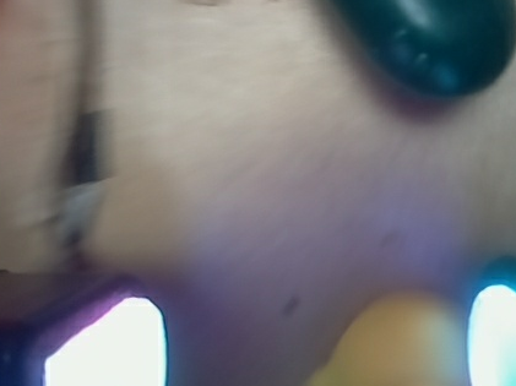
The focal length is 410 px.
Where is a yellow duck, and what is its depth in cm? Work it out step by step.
Pixel: (392, 382)
Edge pixels: (321, 368), (466, 368)
Apparent span = 466 - 321 = 145 px
True span ≈ 2.6 cm
Distance = focal length × true span / apparent span = 410 × 2.6 / 145 = 7.4 cm
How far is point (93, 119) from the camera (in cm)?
7.4
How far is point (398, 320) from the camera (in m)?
0.072
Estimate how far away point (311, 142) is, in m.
0.071
